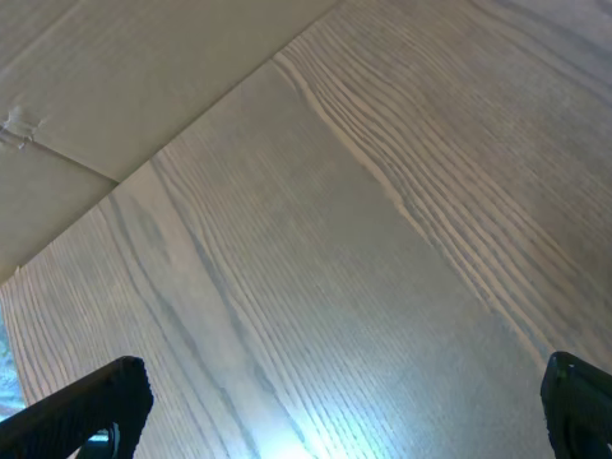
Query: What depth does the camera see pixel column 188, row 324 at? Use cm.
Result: Depth: 43.2 cm.
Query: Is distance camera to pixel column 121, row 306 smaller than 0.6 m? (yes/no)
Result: Yes.
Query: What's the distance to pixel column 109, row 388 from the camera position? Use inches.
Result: Depth: 3.3 in.
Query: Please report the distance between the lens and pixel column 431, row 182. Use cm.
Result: That's 37.9 cm.
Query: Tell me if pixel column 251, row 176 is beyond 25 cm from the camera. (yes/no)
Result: Yes.
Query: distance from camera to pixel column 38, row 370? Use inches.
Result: 19.3 in from the camera.
